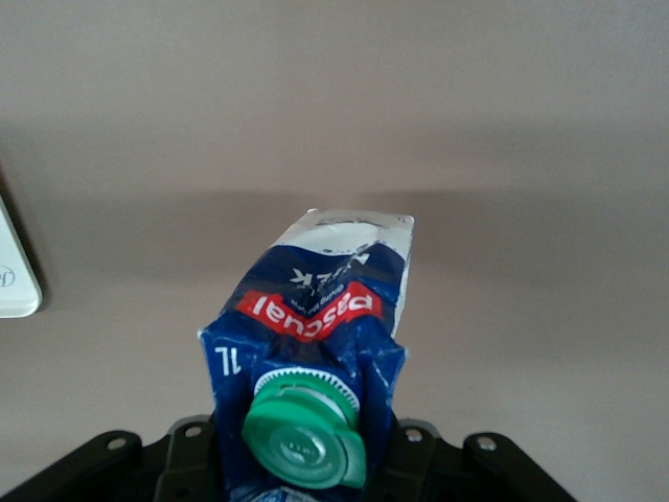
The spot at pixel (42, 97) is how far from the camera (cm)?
38.2 cm
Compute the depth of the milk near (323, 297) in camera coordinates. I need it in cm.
14.0 cm
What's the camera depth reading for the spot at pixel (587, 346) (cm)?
49.1 cm
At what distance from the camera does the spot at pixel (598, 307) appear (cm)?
46.7 cm
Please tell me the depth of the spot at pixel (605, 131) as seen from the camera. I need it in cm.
38.4 cm
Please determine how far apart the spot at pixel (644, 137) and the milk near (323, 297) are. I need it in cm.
40.8 cm
